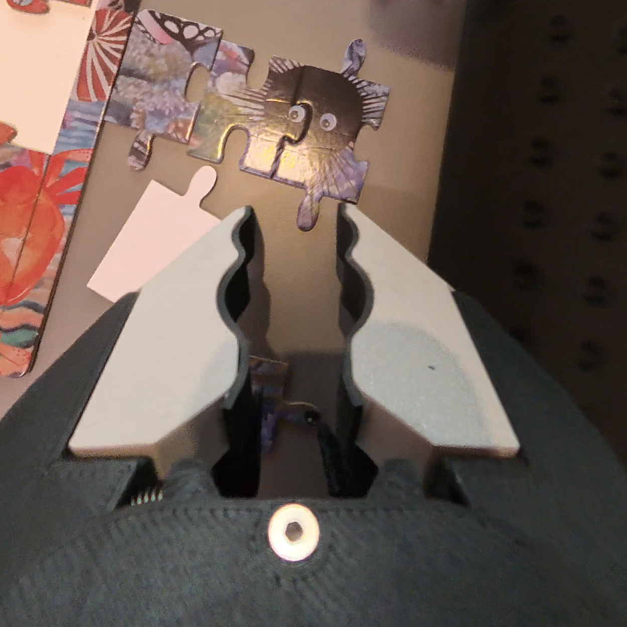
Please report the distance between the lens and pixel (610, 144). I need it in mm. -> about 132 millimeters
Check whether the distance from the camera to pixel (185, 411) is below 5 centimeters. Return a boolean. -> false
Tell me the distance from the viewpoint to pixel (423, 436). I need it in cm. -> about 6.8 centimeters
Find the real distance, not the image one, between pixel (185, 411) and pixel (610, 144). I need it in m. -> about 0.154 meters
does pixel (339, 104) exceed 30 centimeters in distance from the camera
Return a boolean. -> false
